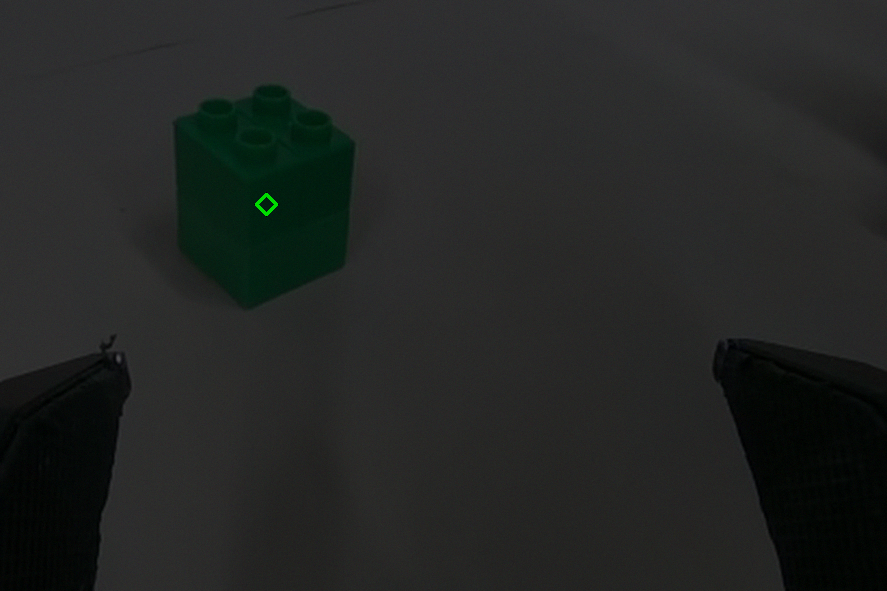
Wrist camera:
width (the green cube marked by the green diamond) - 4.2 centimeters
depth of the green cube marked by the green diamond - 18.6 centimeters
